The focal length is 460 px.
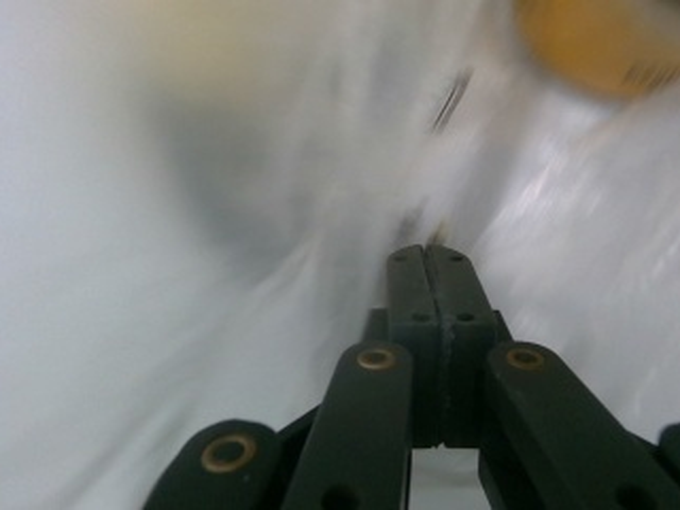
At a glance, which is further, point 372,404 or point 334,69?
point 334,69

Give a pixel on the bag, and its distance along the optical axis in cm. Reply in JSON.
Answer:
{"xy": [674, 264], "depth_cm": 13.1}

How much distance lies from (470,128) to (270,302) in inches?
3.26

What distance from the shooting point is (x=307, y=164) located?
0.490 ft

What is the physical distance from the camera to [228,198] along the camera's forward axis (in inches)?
5.90

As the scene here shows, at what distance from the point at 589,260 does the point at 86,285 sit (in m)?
0.16

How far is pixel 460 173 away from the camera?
0.14 meters

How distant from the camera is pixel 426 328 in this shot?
80 mm

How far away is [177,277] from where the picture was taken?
0.15 meters

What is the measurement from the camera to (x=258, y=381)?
0.15 meters

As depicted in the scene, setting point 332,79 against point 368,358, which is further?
point 332,79

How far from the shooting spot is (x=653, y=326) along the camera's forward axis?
136 millimetres

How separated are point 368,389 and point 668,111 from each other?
0.401 feet

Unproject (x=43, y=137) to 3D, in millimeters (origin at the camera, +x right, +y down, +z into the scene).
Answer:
(-95, -38, 157)

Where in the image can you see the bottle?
[619,41]

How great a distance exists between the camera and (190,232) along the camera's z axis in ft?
0.49

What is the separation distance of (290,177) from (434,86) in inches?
2.10

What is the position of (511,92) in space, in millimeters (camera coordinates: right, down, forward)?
(52, -49, 135)
